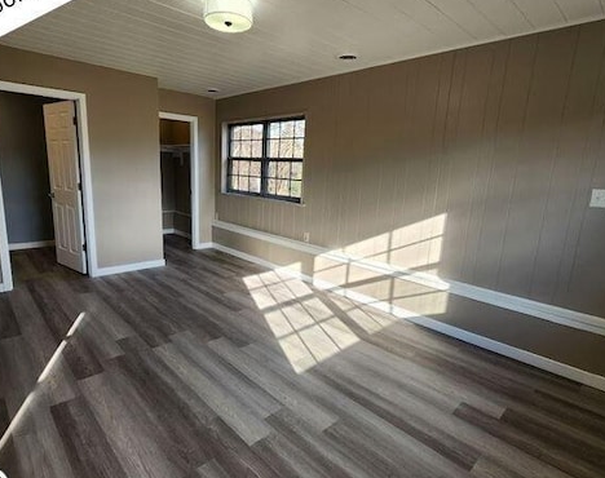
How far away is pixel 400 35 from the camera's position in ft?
7.70

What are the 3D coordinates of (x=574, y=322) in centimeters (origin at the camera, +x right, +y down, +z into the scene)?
(184, 55, 233)

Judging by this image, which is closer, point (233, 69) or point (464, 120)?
point (464, 120)

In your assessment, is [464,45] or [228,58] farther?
[228,58]

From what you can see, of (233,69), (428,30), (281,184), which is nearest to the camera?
(428,30)

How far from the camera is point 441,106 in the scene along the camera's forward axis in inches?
106

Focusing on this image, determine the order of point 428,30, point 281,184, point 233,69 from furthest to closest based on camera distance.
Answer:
point 281,184 → point 233,69 → point 428,30

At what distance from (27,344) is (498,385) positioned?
11.0 ft

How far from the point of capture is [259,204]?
4.50 meters

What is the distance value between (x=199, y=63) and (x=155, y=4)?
4.11 feet

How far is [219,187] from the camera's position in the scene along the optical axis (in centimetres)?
505

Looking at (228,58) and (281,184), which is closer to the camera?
(228,58)

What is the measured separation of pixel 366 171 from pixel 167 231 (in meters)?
4.31

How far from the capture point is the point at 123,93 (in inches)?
140

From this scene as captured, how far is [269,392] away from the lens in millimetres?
2075

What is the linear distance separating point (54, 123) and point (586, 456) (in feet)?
17.5

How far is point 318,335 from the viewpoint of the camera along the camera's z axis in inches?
110

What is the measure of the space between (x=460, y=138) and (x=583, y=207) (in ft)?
3.07

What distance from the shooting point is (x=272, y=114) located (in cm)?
406

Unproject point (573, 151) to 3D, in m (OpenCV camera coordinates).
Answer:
(1.80, -0.59, 2.19)

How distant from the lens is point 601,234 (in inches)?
85.8

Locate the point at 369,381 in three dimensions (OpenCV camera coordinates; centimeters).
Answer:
(43, 93, 224)

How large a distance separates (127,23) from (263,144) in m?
2.30
